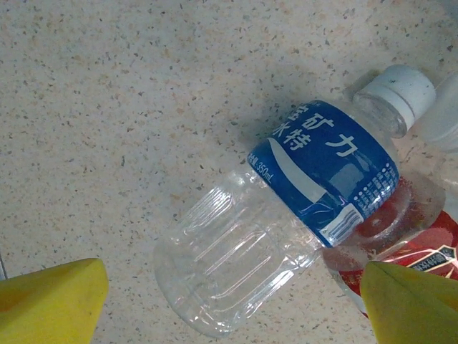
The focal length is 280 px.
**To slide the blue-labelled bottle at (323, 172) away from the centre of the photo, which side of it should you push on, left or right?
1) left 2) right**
1)

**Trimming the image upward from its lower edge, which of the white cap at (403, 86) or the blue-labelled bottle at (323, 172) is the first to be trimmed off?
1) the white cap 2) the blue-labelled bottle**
2)

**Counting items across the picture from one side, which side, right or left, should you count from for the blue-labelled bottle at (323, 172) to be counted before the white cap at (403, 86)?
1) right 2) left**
2)

